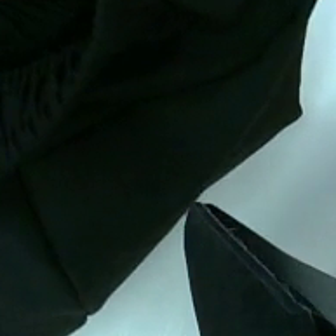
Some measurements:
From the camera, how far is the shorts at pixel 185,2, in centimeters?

About 18.4 centimeters

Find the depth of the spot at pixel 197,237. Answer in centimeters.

About 14.4 centimeters

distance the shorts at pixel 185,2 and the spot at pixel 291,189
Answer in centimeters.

About 29.4 centimeters

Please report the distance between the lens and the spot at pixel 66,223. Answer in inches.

About 8.9 inches

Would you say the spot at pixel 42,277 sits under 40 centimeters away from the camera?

Yes

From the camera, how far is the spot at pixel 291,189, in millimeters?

About 463 millimeters

